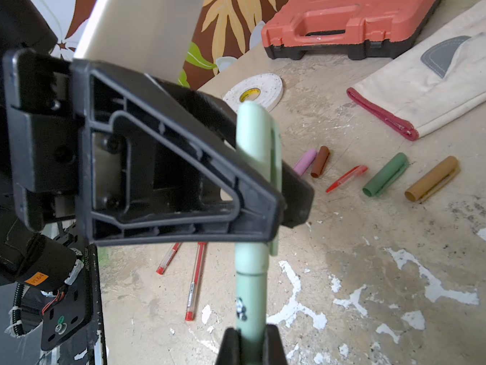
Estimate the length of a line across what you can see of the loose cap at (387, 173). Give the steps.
True size ≈ 5.9 cm
Opposite edges: (366, 195), (406, 156)
Size in pixels = √((406 - 366)² + (195 - 156)²) = 56 px
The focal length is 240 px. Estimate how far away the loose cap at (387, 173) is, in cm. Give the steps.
Depth = focal length × true size / size in pixels = 240 × 5.9 / 56 = 25.3 cm
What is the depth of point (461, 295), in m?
0.189
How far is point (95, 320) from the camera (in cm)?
31.3
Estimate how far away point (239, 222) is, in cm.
8.1
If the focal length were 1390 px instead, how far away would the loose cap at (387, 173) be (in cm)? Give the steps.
Depth = focal length × true size / size in pixels = 1390 × 5.9 / 56 = 146.4 cm
